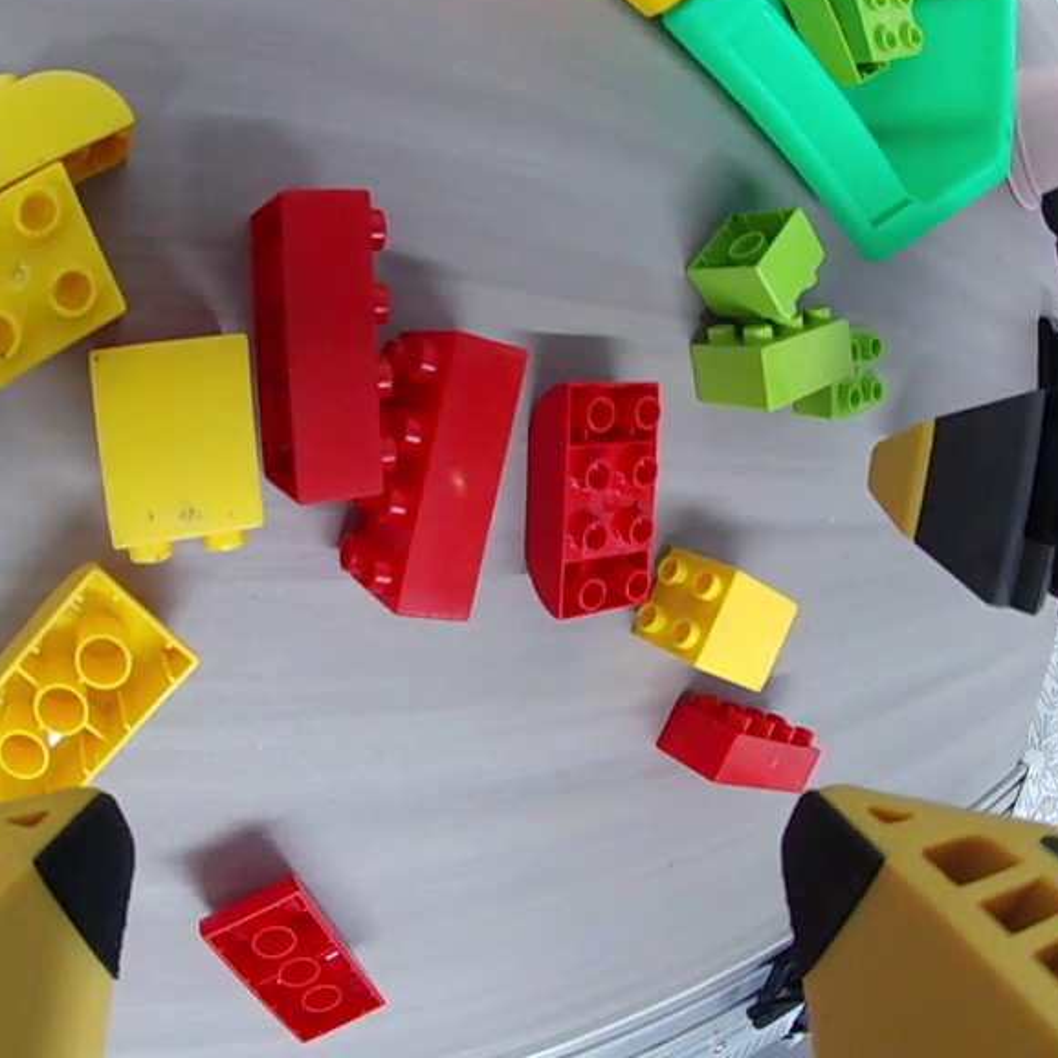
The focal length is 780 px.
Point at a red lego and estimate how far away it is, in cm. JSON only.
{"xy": [411, 541], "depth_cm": 16.8}
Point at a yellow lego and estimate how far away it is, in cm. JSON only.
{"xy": [171, 402], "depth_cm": 14.0}
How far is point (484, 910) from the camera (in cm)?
23.9
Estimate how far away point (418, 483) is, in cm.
16.8
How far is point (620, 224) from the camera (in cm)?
21.7
